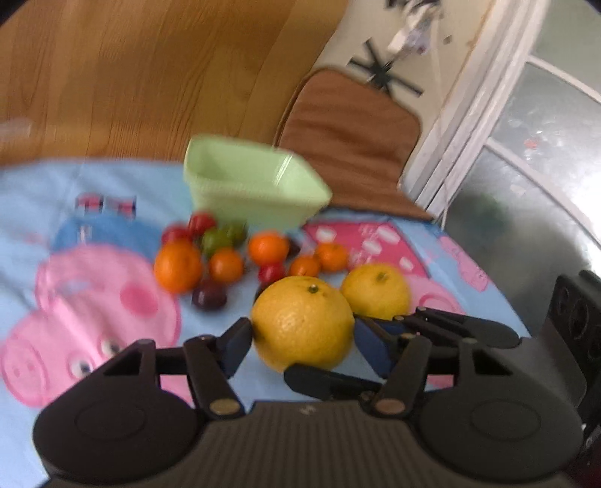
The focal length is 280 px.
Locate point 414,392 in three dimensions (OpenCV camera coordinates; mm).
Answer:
(28, 35, 63)

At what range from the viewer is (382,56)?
44.5 centimetres

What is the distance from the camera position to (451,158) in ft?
2.12

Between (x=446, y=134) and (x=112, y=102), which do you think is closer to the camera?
(x=112, y=102)

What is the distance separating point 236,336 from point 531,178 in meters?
0.67

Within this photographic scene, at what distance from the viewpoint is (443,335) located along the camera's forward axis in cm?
16.4

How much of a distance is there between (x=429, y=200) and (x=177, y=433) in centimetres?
79.0

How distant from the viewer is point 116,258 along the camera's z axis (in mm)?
210

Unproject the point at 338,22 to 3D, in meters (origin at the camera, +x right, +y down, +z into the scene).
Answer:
(0.051, -0.392, 0.341)

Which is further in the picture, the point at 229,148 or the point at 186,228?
the point at 229,148

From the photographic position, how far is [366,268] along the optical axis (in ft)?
0.81

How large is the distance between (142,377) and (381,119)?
623 mm

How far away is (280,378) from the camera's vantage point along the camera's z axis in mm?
194

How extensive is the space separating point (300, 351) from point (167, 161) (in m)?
0.38

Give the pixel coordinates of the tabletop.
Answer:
(34, 195)

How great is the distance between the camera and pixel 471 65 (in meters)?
0.51

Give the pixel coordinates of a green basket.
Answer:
(252,188)

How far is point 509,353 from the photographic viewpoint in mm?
135

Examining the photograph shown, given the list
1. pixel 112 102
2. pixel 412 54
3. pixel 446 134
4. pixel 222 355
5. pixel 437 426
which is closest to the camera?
pixel 437 426
